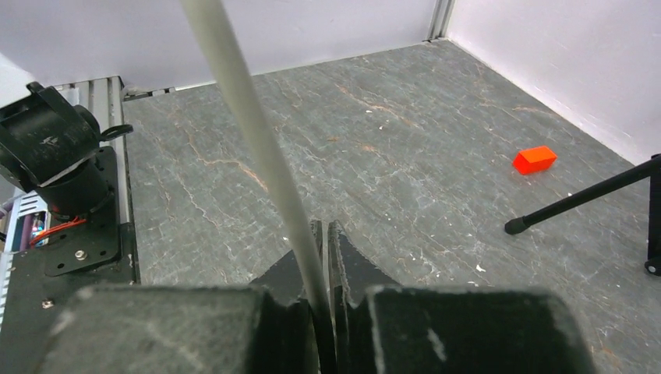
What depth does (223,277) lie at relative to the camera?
1.197 ft

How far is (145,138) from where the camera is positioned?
0.512 meters

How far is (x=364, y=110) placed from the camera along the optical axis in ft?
1.914

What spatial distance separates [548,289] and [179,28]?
27.47 inches

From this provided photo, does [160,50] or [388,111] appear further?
[160,50]

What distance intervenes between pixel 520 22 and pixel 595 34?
14.3 cm

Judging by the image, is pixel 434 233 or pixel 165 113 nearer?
pixel 434 233

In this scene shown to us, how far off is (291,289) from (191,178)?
0.425m

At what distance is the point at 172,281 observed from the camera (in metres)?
0.359

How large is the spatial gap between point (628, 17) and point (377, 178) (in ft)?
1.478

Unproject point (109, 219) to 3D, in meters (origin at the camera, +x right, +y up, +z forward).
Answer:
(-0.259, -0.037, 0.394)

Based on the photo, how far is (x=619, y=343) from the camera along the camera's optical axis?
33.5cm

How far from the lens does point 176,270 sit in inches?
14.48

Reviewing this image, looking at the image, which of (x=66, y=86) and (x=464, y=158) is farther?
(x=66, y=86)

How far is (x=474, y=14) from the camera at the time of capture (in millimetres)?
743

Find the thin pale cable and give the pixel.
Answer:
(249, 117)

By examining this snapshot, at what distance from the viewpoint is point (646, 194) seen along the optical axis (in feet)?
1.563

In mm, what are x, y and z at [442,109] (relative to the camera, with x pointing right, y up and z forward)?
(201, 140, 596)
